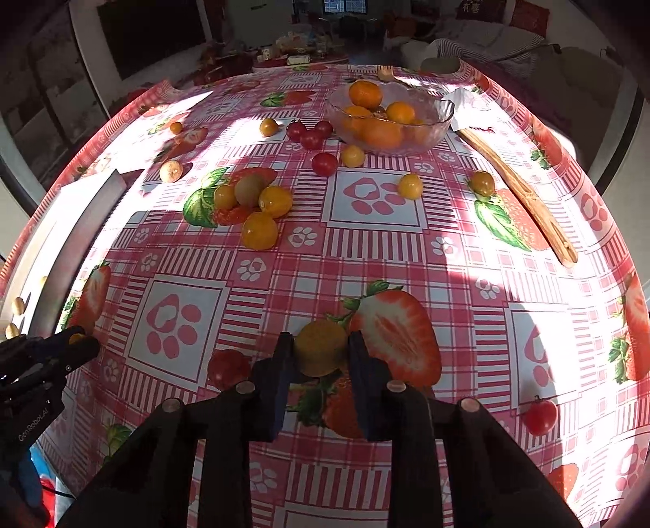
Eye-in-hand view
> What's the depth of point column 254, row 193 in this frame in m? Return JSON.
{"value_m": 0.172}
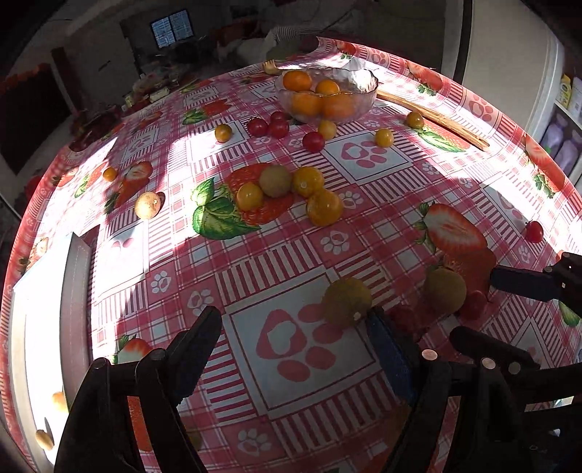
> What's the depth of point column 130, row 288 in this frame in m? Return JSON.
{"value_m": 0.144}
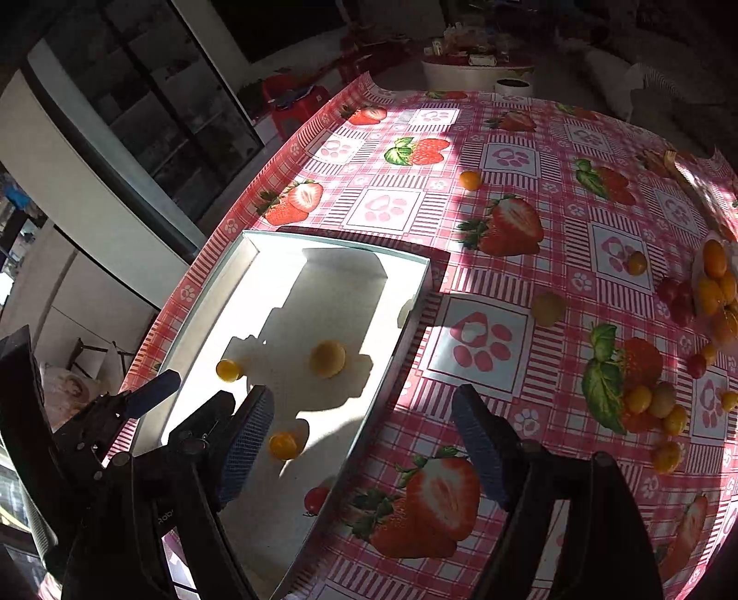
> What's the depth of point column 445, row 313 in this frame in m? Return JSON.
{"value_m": 0.210}
